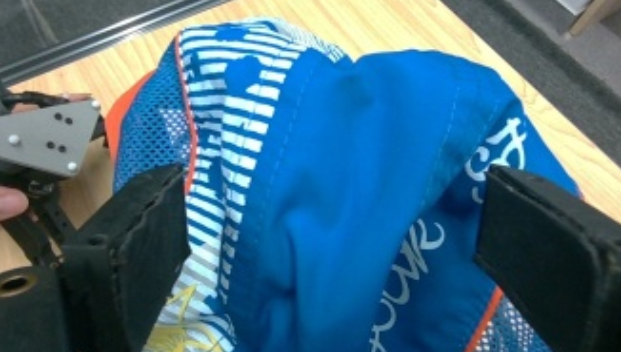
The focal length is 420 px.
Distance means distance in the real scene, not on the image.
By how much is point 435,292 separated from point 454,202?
0.085ft

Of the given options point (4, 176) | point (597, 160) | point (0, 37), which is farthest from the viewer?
point (0, 37)

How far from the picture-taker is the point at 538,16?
1400mm

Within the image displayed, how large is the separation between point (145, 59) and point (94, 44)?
0.916 metres

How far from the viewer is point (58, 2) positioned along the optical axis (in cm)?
126.5

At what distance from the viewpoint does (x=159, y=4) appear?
1.295 meters

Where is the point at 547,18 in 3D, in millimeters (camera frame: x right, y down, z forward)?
(795, -531, 1390)

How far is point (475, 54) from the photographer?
1.626ft

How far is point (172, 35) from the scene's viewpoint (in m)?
0.467

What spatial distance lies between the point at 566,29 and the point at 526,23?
0.121 m

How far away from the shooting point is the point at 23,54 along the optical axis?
116.8 centimetres

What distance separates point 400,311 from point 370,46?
0.417m

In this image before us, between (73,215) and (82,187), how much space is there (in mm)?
27

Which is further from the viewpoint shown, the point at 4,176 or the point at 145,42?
the point at 145,42

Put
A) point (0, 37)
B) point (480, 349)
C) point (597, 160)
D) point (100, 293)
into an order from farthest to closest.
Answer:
point (0, 37) → point (597, 160) → point (480, 349) → point (100, 293)

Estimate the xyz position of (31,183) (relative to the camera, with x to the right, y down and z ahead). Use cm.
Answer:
(-19.4, 0.5, 28.0)

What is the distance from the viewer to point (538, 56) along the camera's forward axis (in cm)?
134.2

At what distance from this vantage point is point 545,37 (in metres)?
1.375

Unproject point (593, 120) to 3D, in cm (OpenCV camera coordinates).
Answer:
(83.8, -16.5, 124.3)

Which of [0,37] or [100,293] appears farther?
[0,37]

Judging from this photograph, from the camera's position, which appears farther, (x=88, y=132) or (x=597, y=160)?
(x=597, y=160)

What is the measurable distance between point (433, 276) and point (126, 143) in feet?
0.349

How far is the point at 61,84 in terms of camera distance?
0.425 m
